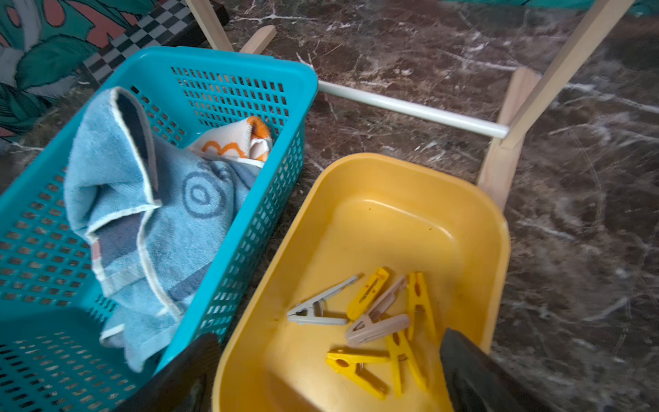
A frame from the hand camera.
1. does the gripper's pointing line pass within 4 cm of the yellow tub at (x=390, y=213)
no
2. What two moves in the plane normal to the approach direction would put the TCP in line with the light blue towel at (x=154, y=202) (cm)?
left: 14.6; up: 0.8
3. Give me the in-plane correction for aiming the gripper at the teal basket at (x=197, y=89). Give it in cm.
left: 16.4; up: 8.7
